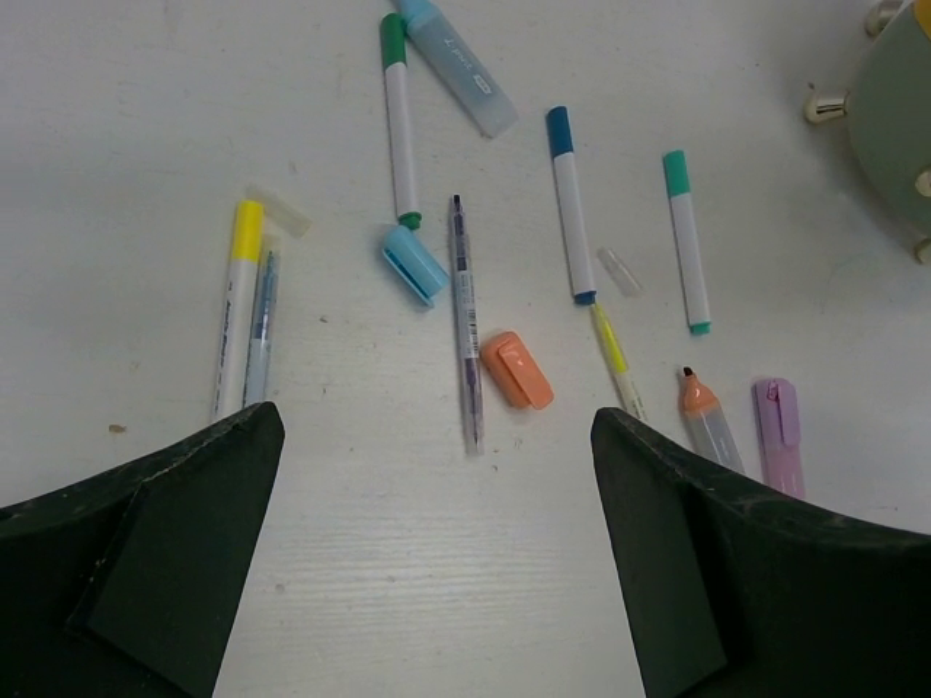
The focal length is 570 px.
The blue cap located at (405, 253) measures 0.8 inches across.
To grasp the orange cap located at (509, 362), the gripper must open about 0.9 inches.
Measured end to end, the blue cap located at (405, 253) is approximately 1.6 inches.
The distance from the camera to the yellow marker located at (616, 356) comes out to 13.5 inches.
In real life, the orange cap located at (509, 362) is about 1.8 inches long.
